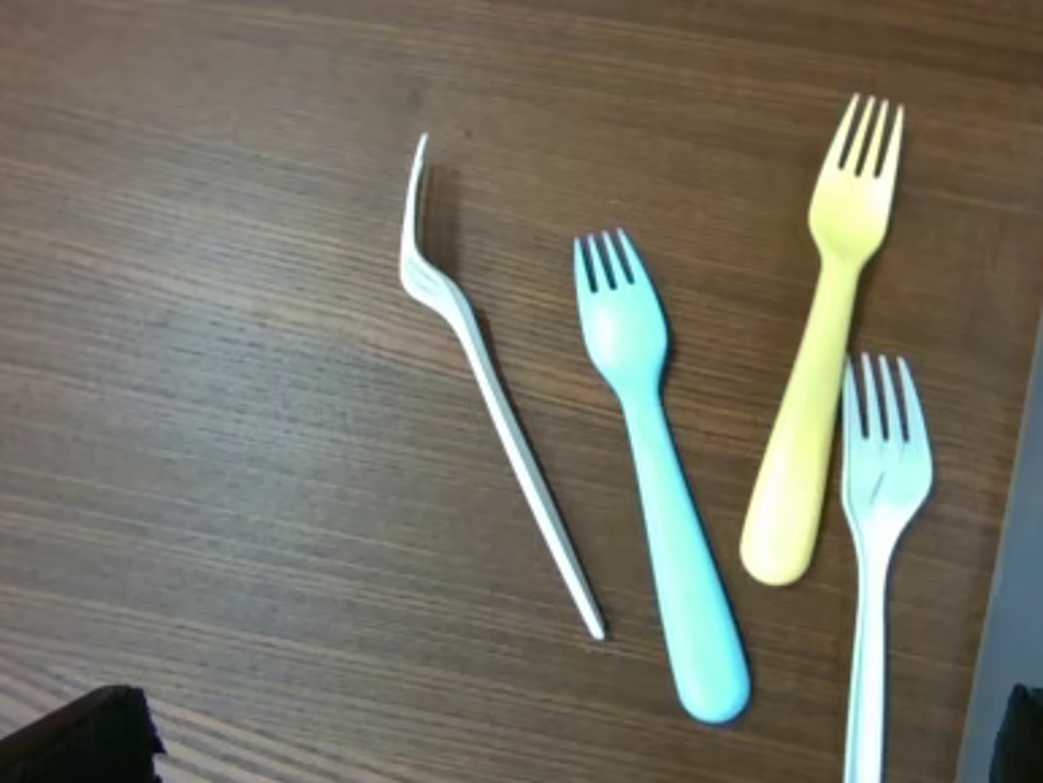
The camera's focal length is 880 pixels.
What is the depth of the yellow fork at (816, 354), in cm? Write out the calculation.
Physical size ≈ 16.5 cm
Opposite edges: (765, 579), (876, 99)
Size in the image = √((876 − 765)² + (579 − 99)²) = 493 px
Depth = focal length × physical size ÷ size in the image = 880 × 16.5 ÷ 493 = 29.5 cm
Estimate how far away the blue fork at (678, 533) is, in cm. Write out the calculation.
Physical size ≈ 15.6 cm
Opposite edges: (600, 236), (727, 718)
Size in the image = √((727 − 600)² + (718 − 236)²) = 498 px
Depth = focal length × physical size ÷ size in the image = 880 × 15.6 ÷ 498 = 27.6 cm
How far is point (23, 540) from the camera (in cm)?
27.7
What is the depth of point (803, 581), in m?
0.271
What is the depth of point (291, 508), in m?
0.278
